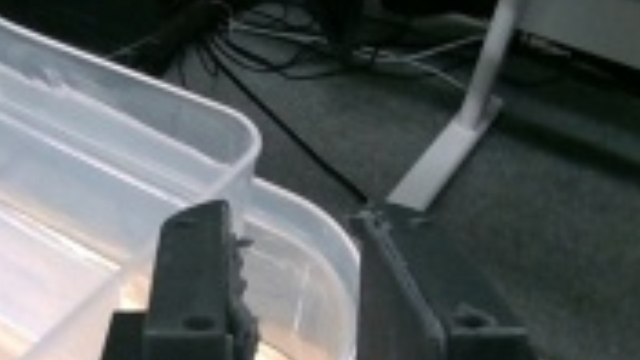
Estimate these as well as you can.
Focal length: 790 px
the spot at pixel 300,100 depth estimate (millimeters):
1672
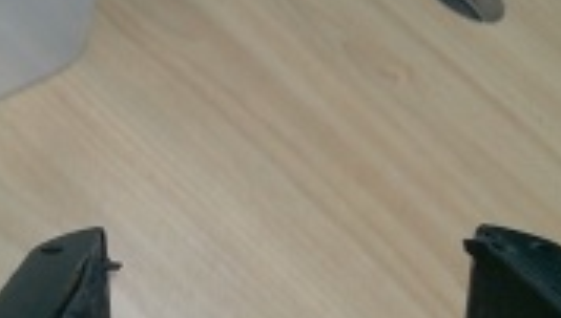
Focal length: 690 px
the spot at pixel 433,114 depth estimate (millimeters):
290
